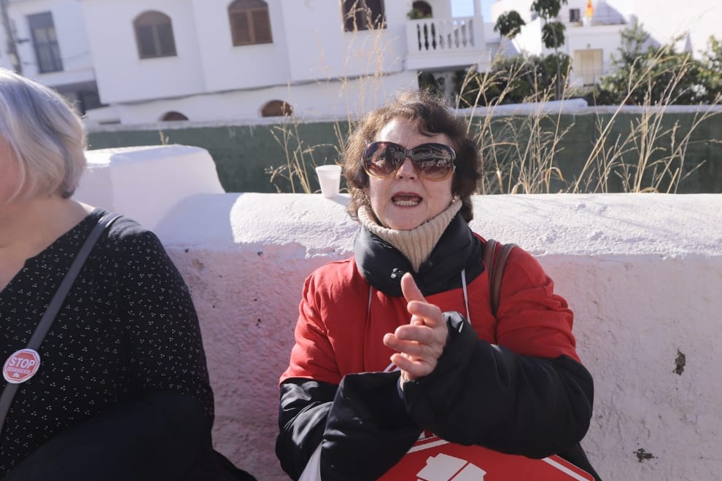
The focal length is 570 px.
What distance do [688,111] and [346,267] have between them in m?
4.85

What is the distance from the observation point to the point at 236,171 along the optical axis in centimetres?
671

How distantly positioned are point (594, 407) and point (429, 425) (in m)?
0.77

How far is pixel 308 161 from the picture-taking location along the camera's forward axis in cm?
629

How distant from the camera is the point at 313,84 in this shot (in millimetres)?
15827

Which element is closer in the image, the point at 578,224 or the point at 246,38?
the point at 578,224

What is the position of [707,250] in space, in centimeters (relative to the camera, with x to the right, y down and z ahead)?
(94, 3, 146)

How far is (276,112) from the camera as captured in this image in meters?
16.8

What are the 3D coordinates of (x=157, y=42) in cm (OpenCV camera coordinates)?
(-567, -559, 1651)

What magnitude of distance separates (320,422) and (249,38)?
16.1m

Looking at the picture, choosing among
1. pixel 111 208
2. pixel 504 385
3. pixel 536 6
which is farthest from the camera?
pixel 536 6

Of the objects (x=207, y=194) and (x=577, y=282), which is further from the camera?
(x=207, y=194)

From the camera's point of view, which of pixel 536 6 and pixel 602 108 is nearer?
pixel 602 108

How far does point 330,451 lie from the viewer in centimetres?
120

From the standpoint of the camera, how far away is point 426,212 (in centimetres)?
143

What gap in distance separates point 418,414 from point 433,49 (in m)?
14.4

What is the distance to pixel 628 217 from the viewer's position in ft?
5.40

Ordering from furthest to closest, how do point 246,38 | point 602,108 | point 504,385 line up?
1. point 246,38
2. point 602,108
3. point 504,385

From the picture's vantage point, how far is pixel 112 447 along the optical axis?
1.25m

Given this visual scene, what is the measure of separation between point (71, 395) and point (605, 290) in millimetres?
1360

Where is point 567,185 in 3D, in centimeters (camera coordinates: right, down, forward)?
(201, -54, 533)

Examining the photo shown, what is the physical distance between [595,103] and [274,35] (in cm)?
1041

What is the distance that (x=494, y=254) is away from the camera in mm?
1385
